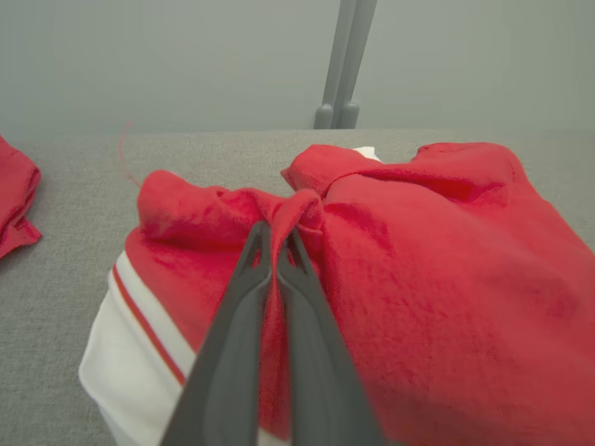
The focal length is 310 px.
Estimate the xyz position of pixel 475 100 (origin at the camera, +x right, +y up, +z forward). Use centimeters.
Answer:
(40.0, 27.9, 71.0)

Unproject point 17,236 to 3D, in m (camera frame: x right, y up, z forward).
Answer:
(-0.182, -0.010, 0.175)

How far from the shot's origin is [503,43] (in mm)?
617

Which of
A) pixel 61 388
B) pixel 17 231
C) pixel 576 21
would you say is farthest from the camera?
pixel 576 21

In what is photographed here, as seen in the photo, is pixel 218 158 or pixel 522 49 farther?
pixel 522 49

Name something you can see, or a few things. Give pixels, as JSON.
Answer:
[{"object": "white band", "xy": [127, 353]}, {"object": "red cloth", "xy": [424, 259]}]

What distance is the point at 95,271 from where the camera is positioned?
0.594 ft

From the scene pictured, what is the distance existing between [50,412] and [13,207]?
137 millimetres

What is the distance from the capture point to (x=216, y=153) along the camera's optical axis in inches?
11.11

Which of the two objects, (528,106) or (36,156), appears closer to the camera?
(36,156)

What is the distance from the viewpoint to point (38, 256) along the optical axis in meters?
0.182

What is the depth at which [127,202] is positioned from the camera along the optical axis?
22.4 cm

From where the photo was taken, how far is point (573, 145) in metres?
0.393

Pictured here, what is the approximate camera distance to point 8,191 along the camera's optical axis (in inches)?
7.54

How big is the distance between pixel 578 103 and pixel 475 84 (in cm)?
33.6

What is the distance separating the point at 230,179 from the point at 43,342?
0.554 ft

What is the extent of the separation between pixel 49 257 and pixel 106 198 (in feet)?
0.202

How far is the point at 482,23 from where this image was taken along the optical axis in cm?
57.7
